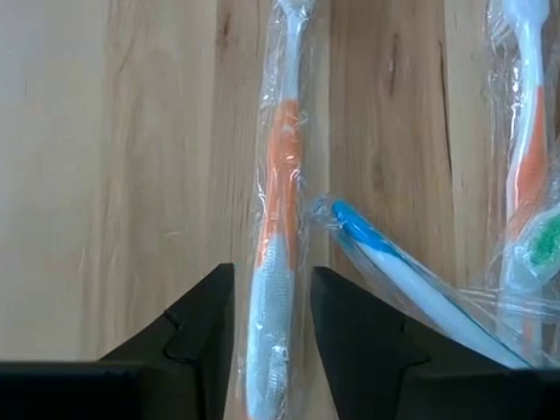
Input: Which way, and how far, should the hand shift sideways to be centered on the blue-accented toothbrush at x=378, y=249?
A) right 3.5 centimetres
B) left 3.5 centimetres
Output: A
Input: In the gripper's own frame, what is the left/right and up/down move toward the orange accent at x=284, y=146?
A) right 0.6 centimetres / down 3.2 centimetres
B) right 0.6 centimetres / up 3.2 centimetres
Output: B
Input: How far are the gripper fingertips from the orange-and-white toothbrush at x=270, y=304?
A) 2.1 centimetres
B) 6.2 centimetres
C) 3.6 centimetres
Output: A
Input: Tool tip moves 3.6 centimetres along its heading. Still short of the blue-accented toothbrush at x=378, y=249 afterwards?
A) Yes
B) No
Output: B
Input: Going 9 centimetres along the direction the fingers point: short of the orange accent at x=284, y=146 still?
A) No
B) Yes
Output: A
